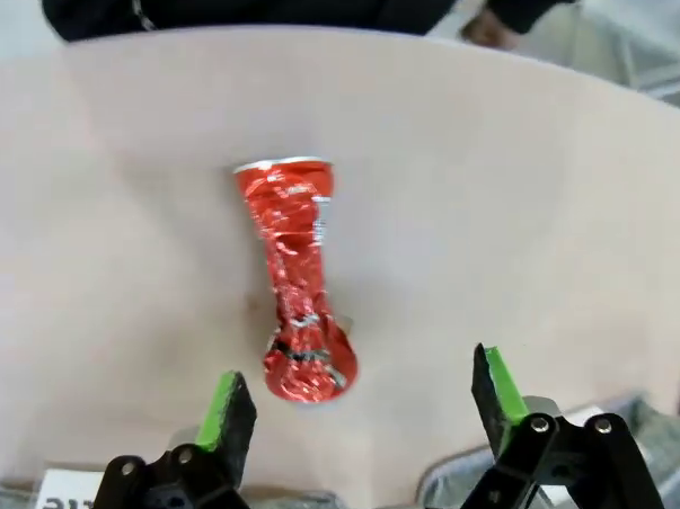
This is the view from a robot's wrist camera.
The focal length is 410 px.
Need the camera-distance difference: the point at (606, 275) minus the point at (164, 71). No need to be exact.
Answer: 9 cm
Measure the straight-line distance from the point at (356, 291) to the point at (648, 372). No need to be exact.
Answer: 35 cm
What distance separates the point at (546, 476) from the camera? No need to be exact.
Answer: 9 cm
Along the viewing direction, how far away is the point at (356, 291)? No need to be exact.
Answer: 25 cm
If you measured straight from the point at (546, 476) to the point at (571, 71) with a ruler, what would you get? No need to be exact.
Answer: 34 cm
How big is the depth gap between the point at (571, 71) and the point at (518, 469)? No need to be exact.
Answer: 22 cm
